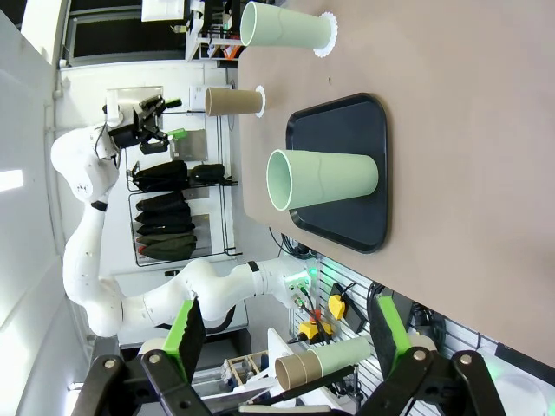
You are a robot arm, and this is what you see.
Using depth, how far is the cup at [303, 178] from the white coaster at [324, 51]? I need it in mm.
Roughly 316mm.
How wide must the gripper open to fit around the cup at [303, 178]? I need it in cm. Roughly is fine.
Roughly 7cm.
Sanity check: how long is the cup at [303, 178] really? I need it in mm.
Roughly 173mm.
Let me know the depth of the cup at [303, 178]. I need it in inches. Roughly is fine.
Roughly 16in.
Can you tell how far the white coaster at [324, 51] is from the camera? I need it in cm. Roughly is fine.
Roughly 56cm.
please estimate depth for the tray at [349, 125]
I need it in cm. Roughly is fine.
Roughly 52cm.
